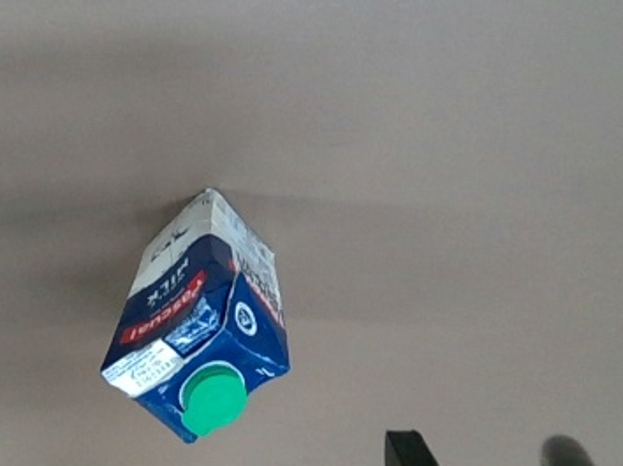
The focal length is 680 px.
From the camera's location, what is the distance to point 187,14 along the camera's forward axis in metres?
0.466

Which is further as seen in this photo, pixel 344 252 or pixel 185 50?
pixel 344 252

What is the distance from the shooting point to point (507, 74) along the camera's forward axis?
0.510 meters

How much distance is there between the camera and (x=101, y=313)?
53.9cm

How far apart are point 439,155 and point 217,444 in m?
0.308

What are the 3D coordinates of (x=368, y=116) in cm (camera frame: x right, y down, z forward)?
(4.1, -8.6, 50.9)

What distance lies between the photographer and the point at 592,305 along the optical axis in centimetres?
58.8

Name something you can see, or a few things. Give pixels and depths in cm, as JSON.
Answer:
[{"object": "green plastic cap", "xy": [213, 400], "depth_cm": 34.3}]

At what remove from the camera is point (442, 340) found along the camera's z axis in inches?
22.99

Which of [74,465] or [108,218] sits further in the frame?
[74,465]

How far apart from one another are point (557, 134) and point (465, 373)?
0.211m

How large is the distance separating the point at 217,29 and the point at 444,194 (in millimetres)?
213

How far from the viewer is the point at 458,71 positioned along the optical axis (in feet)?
1.657

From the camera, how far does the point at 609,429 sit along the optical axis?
635mm

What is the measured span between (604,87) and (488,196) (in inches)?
4.49

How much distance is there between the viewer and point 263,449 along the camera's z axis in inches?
23.77

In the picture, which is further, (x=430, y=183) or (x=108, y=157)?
(x=430, y=183)

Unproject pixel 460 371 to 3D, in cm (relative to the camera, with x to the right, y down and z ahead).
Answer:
(12.3, 11.6, 59.7)
